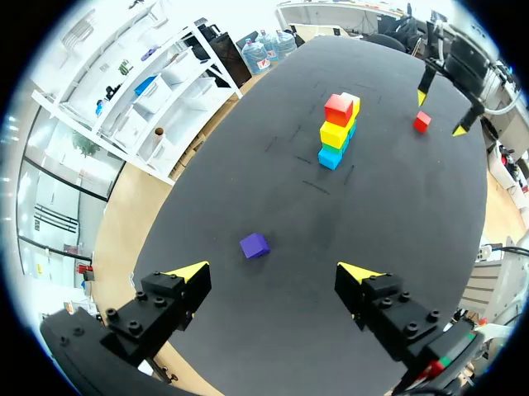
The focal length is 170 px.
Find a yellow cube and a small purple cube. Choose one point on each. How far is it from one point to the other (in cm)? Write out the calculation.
Yellow cube: pixel (333, 135), depth ≈ 20.6 cm
Small purple cube: pixel (254, 245), depth ≈ 25.5 cm
Offset in the image plane ≈ 18.6 cm
Depth offset = 25.5 - 20.6 = 4.9 cm
Distance = √(offset in the image plane² + depth offset²) = √(18.6² + 4.9²) = 19.2 cm
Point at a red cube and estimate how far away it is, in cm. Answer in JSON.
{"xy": [339, 106], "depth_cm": 18.0}
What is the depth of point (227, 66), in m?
1.372
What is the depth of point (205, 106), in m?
1.374
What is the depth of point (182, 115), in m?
1.550
